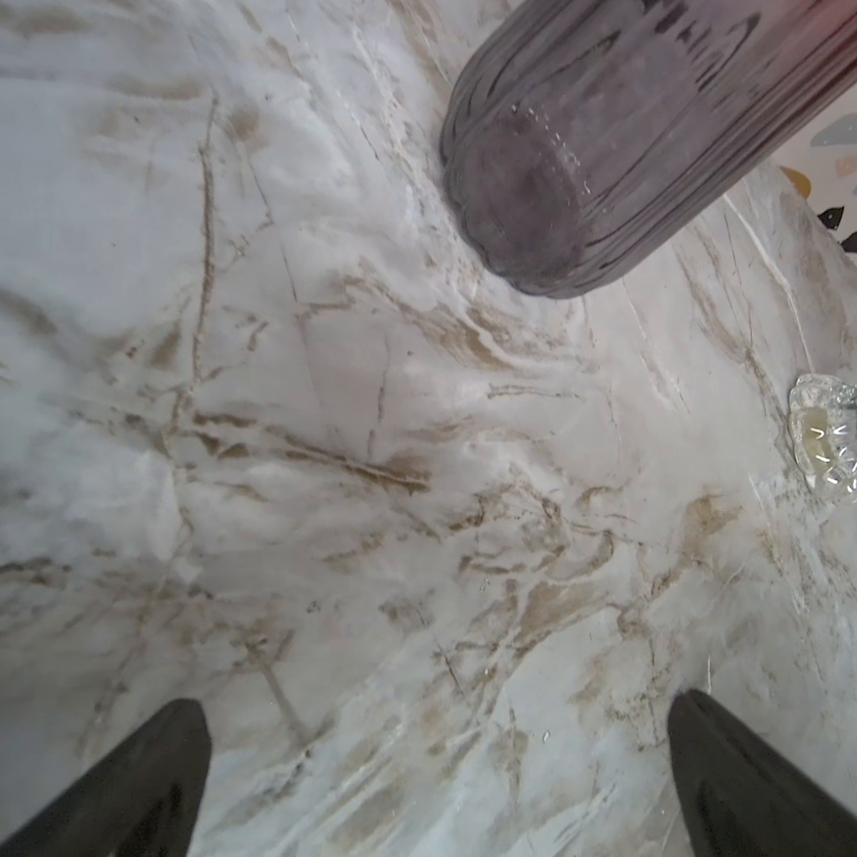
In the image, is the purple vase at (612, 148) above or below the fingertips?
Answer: above
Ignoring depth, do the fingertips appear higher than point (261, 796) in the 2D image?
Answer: yes
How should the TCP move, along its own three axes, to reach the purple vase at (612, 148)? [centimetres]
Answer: right: 6cm, up: 10cm and forward: 12cm
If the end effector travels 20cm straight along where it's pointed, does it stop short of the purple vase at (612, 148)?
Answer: no
